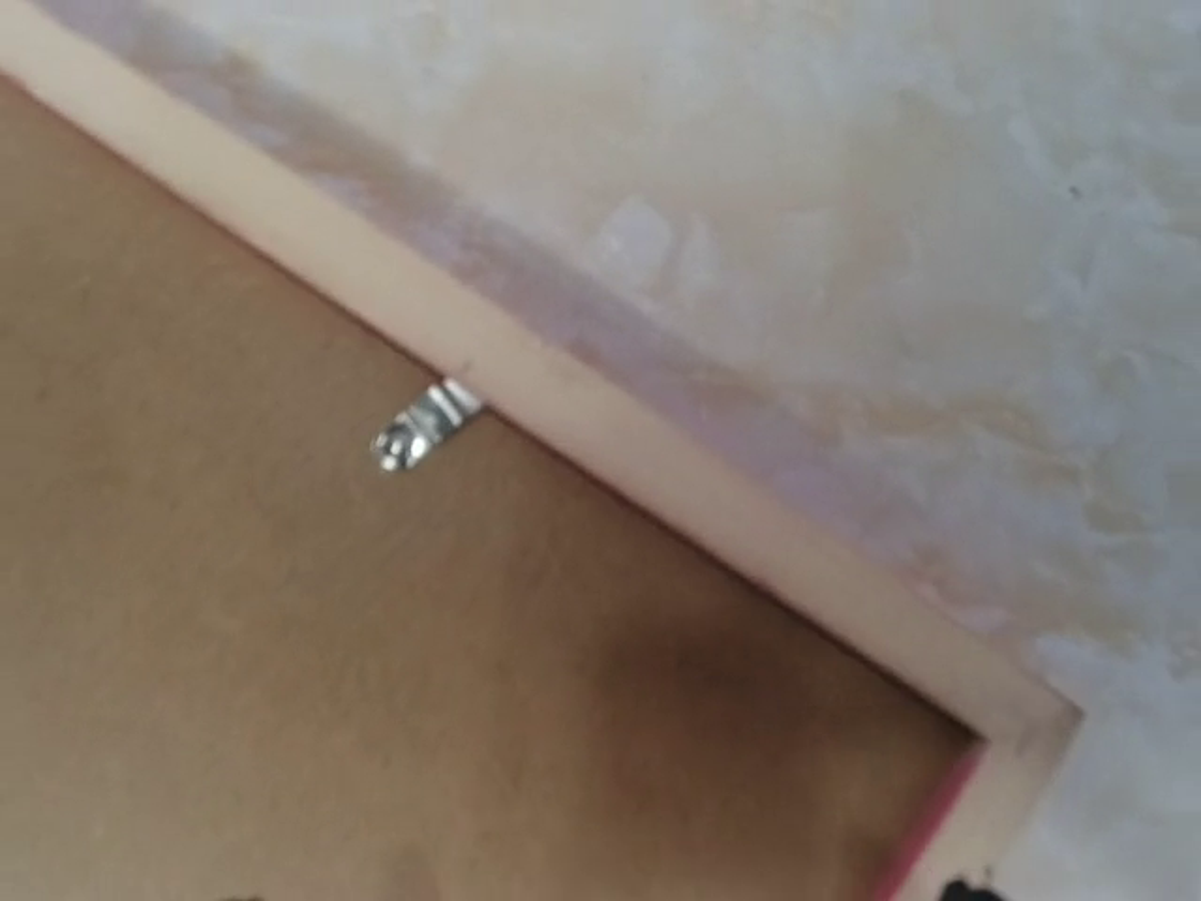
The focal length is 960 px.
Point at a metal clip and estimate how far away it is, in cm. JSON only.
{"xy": [447, 404], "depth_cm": 15.7}
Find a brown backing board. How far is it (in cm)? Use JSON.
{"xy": [297, 674], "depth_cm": 15.1}
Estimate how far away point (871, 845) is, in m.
0.154
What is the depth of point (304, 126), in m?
0.174
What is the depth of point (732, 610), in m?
0.157
